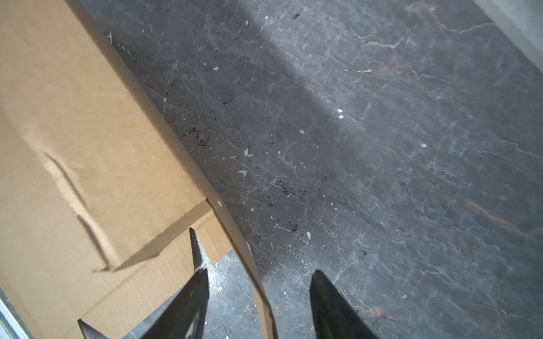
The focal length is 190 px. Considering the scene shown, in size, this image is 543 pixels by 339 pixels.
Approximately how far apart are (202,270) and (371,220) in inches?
8.76

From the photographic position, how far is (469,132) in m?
0.234

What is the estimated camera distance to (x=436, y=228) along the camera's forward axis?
0.234m

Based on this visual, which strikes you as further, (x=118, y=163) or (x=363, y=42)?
(x=363, y=42)

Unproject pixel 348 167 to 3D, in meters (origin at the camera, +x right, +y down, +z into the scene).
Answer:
(0.110, -0.003, 0.240)

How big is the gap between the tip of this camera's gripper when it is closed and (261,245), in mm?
152

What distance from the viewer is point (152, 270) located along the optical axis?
0.792 feet

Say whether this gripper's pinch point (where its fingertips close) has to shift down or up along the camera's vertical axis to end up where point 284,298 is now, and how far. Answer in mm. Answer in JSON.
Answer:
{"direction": "down", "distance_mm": 101}

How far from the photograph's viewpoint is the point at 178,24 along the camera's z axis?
251 millimetres

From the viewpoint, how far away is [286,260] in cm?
24.1

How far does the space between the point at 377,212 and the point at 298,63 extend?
0.661ft

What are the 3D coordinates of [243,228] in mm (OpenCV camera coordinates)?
(-23, 70, 244)

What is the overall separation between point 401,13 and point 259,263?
345mm

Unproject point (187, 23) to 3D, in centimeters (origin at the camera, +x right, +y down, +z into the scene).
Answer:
(-9.7, -18.1, 25.1)

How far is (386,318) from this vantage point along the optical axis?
23.5 cm

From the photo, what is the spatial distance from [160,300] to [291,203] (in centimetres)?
20.1

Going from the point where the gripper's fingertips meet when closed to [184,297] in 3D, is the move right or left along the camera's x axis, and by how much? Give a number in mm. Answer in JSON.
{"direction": "left", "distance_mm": 30}

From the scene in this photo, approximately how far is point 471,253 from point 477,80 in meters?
0.198

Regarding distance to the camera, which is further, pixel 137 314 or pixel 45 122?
pixel 137 314

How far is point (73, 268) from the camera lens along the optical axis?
23.7 cm

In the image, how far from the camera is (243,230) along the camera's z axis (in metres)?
0.244

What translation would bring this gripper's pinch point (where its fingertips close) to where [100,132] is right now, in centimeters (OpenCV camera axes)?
(-7.1, -6.6, -1.2)

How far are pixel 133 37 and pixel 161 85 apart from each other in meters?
0.073

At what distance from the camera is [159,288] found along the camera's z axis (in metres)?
0.241

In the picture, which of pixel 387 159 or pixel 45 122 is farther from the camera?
pixel 387 159
